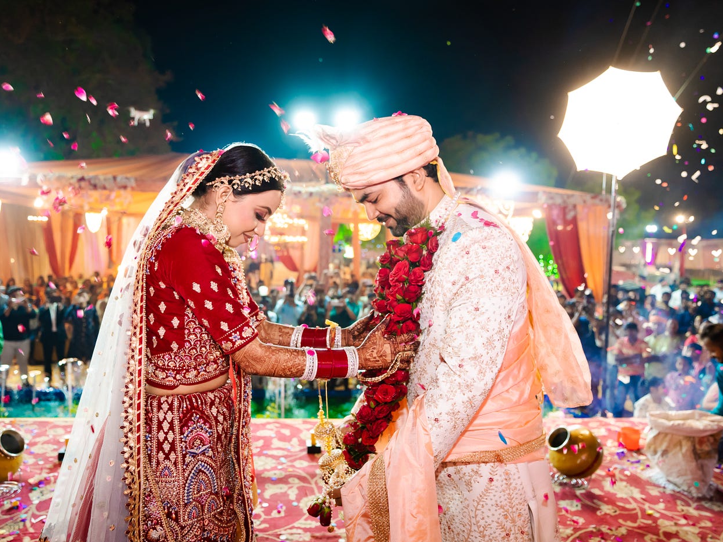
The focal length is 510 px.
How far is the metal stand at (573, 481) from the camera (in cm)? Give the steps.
Edges: (551, 478), (588, 483)
Actual size ≈ 30.1 cm
Size in pixels = sqrt((588 - 551)^2 + (483 - 478)^2) = 37 px
Distance = focal length * actual size / size in pixels = 510 * 30.1 / 37 = 414.9 cm
